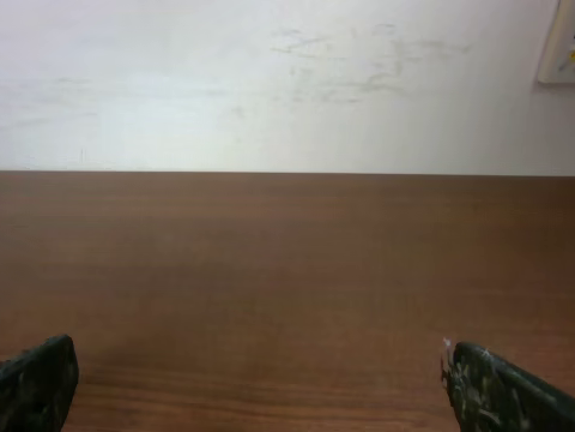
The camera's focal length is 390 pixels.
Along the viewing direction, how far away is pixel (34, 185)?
Approx. 58.6 centimetres
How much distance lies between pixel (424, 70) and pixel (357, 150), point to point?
Approx. 14.5 centimetres
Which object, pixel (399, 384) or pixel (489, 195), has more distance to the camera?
Pixel (489, 195)
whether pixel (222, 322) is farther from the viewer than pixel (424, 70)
No
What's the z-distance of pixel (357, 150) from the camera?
Approx. 61.3 centimetres
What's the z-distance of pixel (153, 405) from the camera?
Approx. 26.9 centimetres
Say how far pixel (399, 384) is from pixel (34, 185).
Approx. 59.0 centimetres
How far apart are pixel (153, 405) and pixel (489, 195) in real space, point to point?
Approx. 51.0 centimetres
